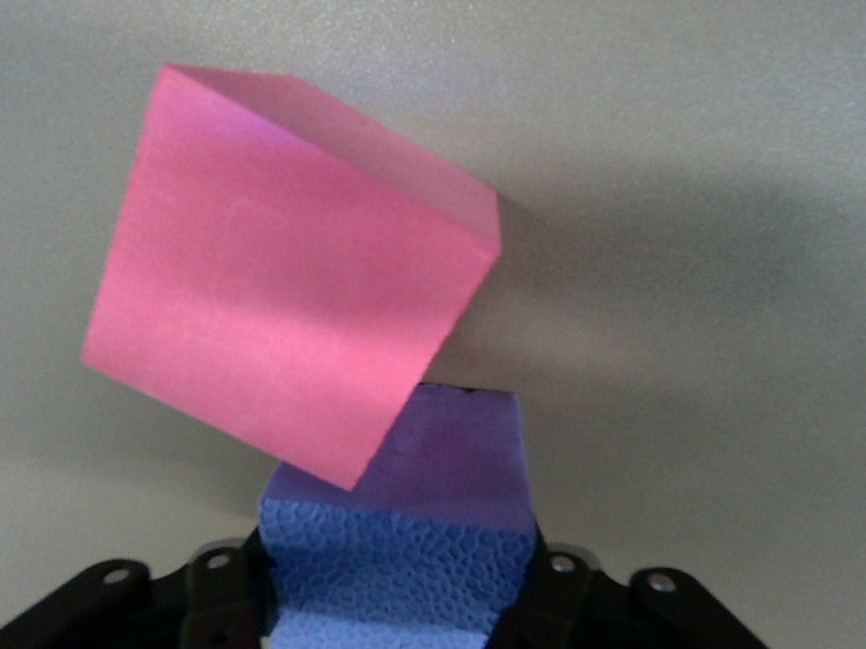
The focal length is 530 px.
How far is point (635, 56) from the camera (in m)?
0.12
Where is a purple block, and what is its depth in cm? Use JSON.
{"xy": [433, 475], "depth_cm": 12.3}
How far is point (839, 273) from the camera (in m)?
0.14
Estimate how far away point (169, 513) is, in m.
0.20
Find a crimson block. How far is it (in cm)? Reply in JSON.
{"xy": [284, 284], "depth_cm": 9.0}
